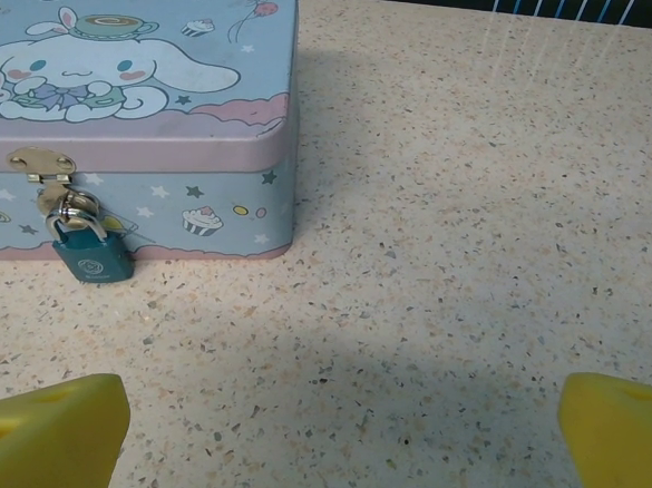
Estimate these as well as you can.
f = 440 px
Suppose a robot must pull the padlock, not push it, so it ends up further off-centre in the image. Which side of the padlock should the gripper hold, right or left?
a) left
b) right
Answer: a)
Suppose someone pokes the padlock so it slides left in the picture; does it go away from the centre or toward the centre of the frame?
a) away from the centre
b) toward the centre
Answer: a)
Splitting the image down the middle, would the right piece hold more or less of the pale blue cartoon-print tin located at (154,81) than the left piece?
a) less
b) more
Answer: a)
